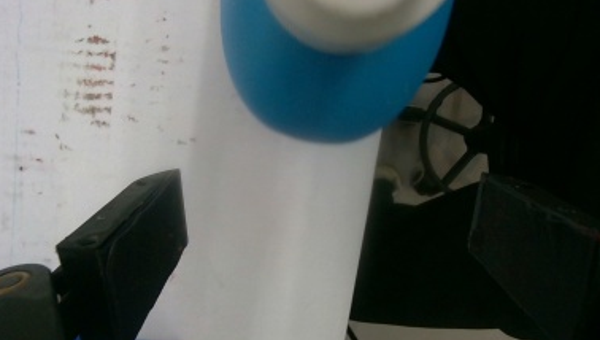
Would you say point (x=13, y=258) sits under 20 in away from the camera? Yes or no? Yes.
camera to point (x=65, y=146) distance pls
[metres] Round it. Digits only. 0.34
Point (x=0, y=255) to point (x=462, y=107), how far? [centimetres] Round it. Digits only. 120
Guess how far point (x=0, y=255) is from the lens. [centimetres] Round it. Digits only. 35
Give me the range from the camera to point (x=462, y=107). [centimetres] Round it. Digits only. 114
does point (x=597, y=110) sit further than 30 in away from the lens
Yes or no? No.
